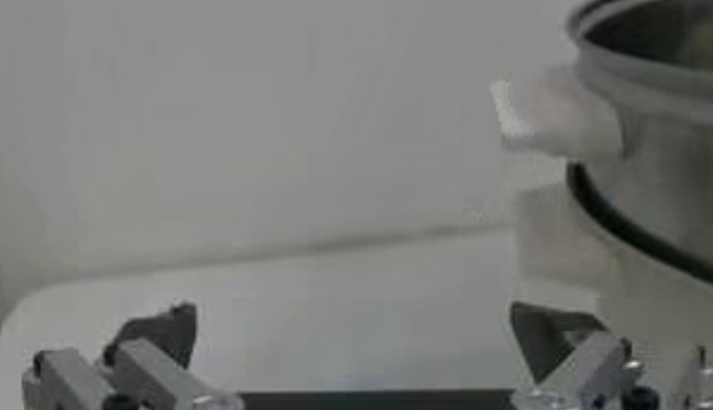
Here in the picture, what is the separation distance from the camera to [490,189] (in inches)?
26.21

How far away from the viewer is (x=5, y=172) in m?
0.65

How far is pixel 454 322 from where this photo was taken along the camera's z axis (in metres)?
0.55

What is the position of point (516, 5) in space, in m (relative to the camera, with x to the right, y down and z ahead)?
(0.124, -0.155, 0.605)

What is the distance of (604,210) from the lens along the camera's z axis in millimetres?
322

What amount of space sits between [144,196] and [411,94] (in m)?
0.24

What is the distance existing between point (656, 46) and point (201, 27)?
1.136 ft

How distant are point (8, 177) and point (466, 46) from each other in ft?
1.30

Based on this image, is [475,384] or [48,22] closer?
[475,384]

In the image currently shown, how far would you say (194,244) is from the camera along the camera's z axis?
2.225 ft

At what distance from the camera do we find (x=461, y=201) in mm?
669

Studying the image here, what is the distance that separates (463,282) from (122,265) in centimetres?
29.8

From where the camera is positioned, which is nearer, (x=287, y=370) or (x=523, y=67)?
(x=287, y=370)

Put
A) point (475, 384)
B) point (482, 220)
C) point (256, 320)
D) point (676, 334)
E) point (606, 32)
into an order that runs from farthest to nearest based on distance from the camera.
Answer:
1. point (482, 220)
2. point (256, 320)
3. point (475, 384)
4. point (606, 32)
5. point (676, 334)

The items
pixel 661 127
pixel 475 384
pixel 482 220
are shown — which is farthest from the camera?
pixel 482 220

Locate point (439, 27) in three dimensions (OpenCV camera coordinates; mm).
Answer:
(65, -139, 610)

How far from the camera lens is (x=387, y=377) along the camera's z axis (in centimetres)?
50.3

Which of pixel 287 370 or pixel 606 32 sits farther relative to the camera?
pixel 287 370

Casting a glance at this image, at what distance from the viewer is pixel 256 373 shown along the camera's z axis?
0.52m

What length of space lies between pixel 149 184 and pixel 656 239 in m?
0.46

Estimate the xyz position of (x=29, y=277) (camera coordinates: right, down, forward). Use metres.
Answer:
(-0.290, 0.064, 0.687)

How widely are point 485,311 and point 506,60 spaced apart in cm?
20.0

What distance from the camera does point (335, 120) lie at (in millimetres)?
638
